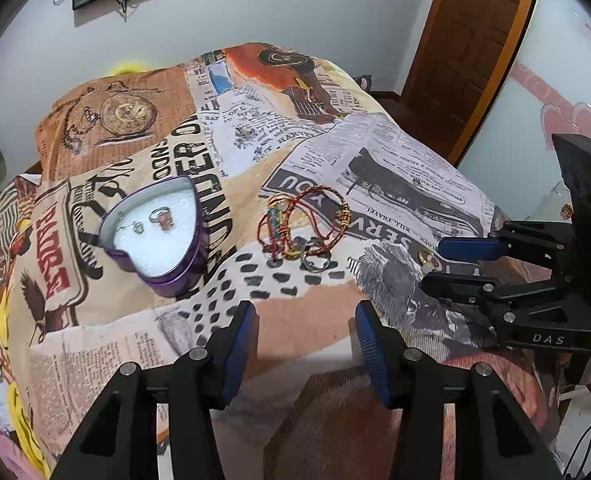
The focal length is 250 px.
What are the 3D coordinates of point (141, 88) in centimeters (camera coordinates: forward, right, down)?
(42.6, -37.2, -36.1)

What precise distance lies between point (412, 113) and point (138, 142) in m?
2.088

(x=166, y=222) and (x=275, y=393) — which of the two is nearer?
(x=275, y=393)

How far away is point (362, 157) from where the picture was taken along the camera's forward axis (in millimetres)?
264

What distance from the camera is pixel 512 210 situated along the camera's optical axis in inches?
32.49

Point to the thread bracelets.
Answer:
(302, 227)

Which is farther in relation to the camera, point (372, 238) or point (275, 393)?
point (372, 238)

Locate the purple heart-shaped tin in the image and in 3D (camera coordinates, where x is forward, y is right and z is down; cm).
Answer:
[157,235], at (18.3, -11.5, -0.4)

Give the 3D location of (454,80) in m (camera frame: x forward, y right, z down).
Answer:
(1.248, 1.145, -1.182)

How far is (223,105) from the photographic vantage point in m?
0.339

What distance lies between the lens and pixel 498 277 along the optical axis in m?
0.171

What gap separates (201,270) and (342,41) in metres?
1.779

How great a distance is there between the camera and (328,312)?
0.460ft

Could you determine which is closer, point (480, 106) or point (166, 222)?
point (166, 222)

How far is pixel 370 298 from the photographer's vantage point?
14.8 centimetres

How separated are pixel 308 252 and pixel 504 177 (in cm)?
119.5

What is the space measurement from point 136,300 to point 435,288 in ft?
0.743

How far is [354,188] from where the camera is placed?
228 mm

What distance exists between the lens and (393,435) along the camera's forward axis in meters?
0.086
